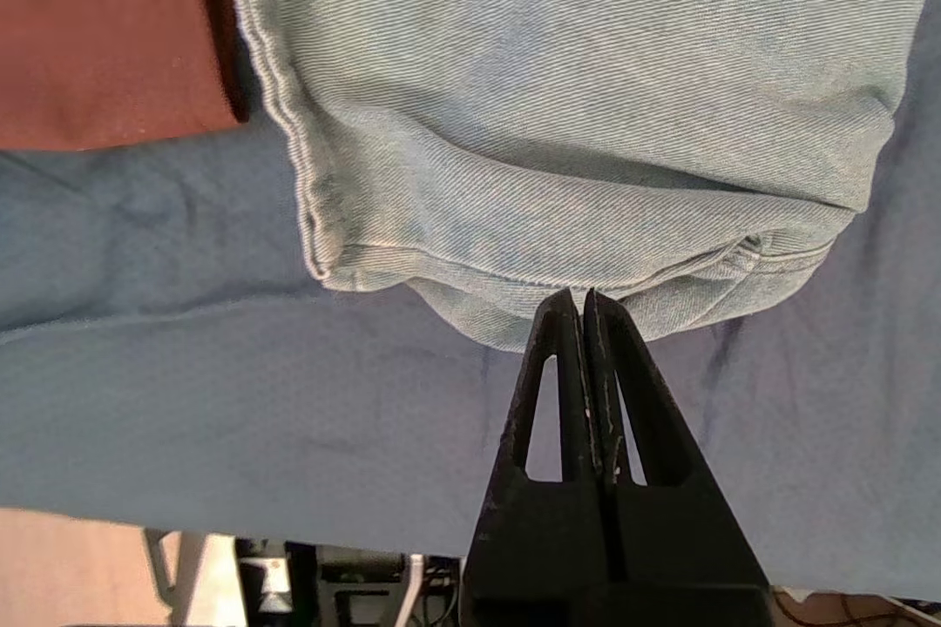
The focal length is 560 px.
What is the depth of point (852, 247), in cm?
29.1
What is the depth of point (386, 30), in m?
0.193
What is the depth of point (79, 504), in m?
0.338
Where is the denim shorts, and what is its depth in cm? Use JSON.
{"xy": [580, 130], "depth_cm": 19.5}
